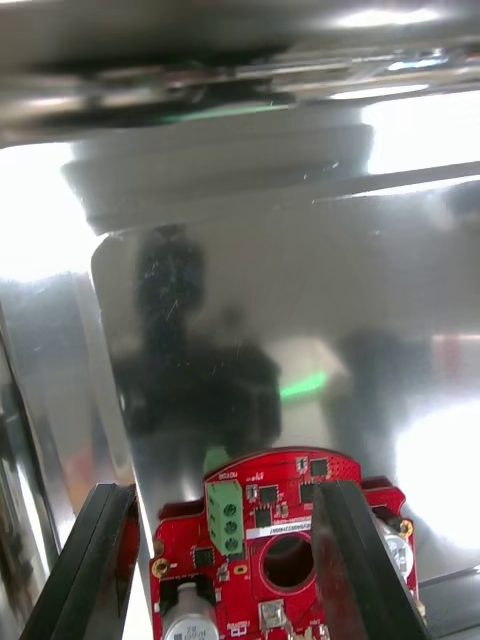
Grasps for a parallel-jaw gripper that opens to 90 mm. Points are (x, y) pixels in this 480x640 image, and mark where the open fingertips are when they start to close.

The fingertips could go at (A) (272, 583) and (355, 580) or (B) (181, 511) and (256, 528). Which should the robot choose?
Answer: B

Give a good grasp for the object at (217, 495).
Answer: [[173, 505], [269, 513]]

